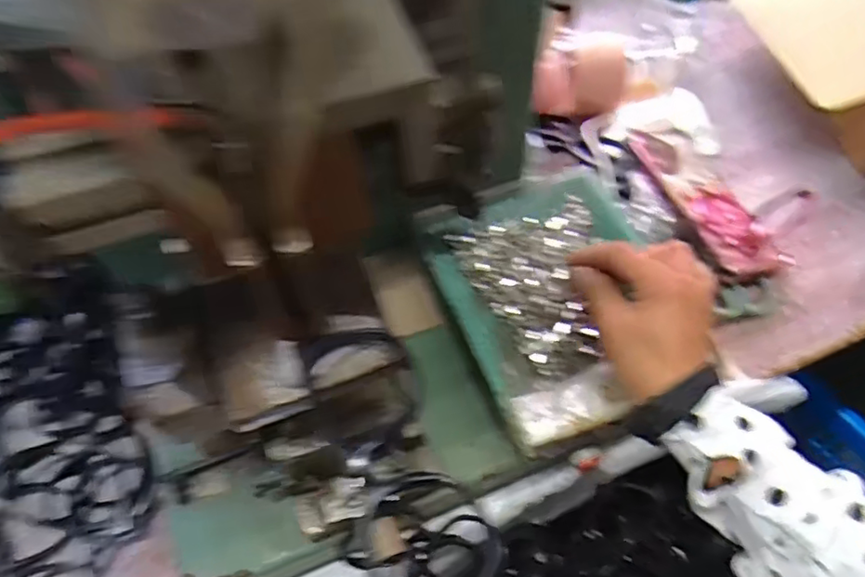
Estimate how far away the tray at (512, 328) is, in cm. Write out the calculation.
Endpoints: (516, 185), (615, 424)
Actual span ≈ 17.9 cm
Apparent span = √((615 - 516)² + (424 - 185)²) = 259 px
Focal length ≈ 620 px
Distance from the camera = focal length × actual span / apparent span = 620 × 17.9 / 259 = 42.8 cm
